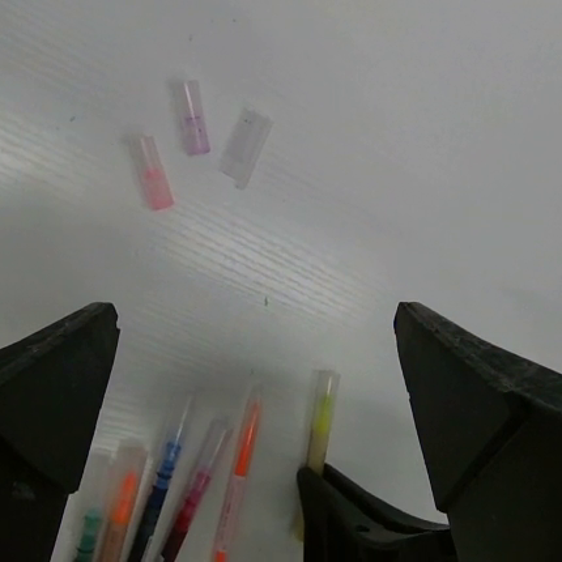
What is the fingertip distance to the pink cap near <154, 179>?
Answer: About 5.9 inches from the pink cap near <154, 179>.
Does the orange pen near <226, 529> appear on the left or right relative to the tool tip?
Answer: Left, no doubt.
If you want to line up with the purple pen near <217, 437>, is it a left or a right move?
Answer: The purple pen near <217, 437>? left.
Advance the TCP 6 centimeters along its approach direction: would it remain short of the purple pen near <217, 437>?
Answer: nope
